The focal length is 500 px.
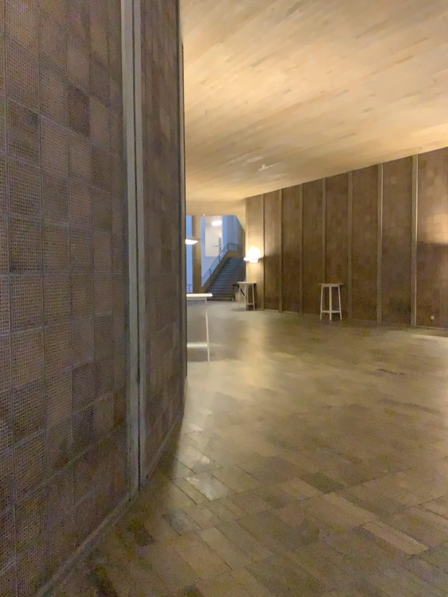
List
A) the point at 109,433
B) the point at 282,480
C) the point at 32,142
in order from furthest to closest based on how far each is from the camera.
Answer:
1. the point at 282,480
2. the point at 109,433
3. the point at 32,142

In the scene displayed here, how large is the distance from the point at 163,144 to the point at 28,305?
2.78 metres

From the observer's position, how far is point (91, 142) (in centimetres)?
283

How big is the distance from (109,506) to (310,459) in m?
1.69

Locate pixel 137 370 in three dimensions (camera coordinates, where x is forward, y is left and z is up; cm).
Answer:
(350, 60, -55)

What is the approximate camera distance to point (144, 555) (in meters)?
2.75

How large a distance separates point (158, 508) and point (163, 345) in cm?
165

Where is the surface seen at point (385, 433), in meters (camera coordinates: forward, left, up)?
(4.56, -1.48, -1.30)

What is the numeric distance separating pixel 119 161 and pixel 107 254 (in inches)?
25.1

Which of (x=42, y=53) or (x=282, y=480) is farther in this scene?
(x=282, y=480)

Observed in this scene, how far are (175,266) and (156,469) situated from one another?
186 cm

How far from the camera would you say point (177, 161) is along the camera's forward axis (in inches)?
189

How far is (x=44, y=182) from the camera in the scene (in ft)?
7.73

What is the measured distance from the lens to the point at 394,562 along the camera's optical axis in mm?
2670

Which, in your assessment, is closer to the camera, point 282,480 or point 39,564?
point 39,564

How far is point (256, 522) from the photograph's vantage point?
3.08 meters

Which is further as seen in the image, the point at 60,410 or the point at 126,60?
the point at 126,60

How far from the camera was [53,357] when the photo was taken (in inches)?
96.2

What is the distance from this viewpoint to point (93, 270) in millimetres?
2859

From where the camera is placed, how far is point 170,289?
186 inches

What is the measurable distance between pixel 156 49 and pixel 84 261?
254 centimetres

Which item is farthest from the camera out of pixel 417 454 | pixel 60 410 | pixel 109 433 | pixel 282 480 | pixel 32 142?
pixel 417 454

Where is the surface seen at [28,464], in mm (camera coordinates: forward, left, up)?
(2254, 882, -779)
